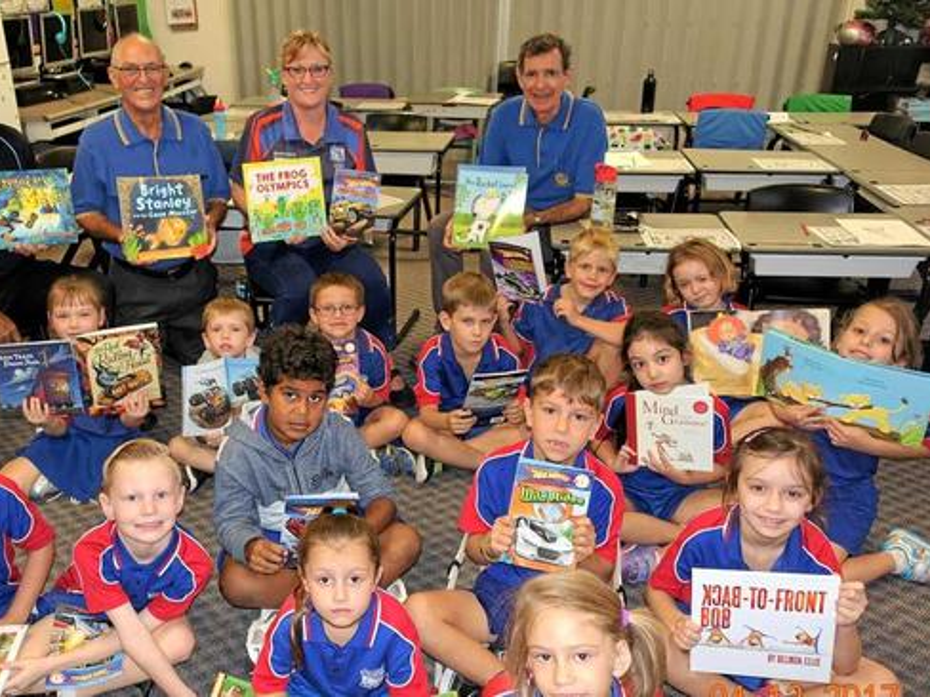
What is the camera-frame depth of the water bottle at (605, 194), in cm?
401.6
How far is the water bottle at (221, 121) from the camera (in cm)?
579.7
